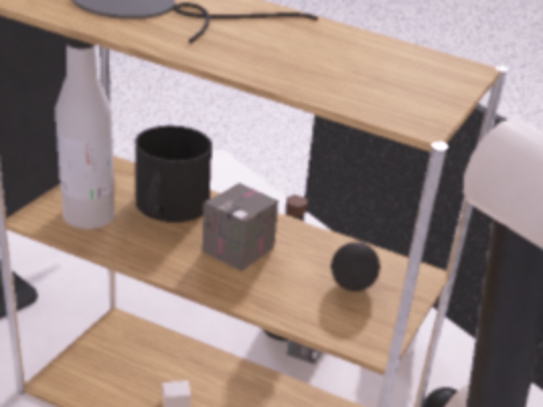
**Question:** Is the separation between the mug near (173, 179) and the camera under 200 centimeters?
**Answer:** Yes.

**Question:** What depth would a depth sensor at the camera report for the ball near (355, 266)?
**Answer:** 96.8 centimeters.

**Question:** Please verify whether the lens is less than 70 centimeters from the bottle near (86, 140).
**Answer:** No.

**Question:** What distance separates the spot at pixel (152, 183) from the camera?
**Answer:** 103.5 centimeters.

